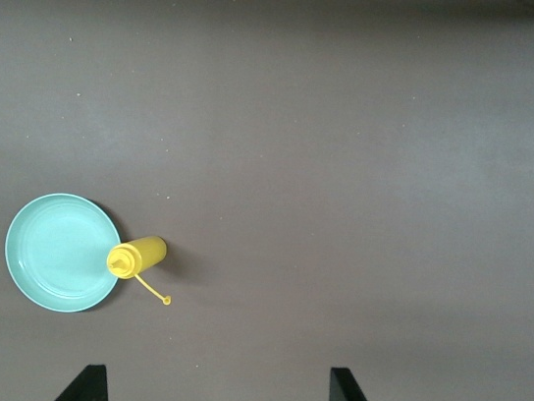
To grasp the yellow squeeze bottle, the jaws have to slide left.
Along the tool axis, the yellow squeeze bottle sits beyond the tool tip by 331 millimeters.
